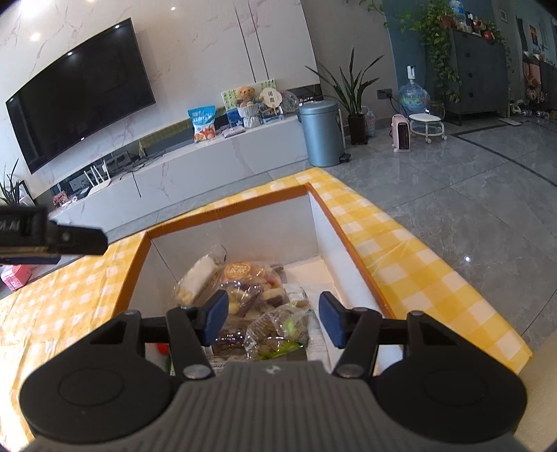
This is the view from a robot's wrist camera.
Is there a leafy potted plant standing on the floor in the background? Yes, a potted plant with long leaves stands near the wall.
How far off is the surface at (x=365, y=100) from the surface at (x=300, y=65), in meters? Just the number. 0.66
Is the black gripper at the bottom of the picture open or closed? It is open
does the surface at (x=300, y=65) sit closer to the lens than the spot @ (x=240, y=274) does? no
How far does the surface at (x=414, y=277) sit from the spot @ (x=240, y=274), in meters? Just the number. 0.21
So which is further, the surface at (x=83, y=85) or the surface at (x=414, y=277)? surface at (x=83, y=85)
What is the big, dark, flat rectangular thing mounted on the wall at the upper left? A television screen
